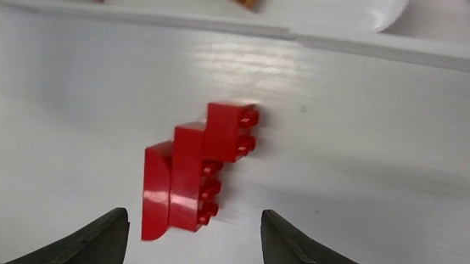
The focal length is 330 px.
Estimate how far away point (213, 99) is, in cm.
21.2
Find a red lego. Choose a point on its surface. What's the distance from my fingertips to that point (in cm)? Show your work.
Where the fingertips would meet: at (192, 217), depth ≈ 14.9 cm
Red lego: at (229, 140), depth ≈ 18.3 cm
Ahead = object depth - fingertip depth = 18.3 - 14.9 = 3.4 cm
Right of the fingertips ≈ 1.9 cm
Down from the fingertips ≈ -3.8 cm
Straight-line distance = √(ahead² + right² + down²) = √(3.4² + 1.9² + (-3.8)²) = 5.4 cm
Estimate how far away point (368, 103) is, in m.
0.181
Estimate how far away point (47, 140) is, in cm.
27.2
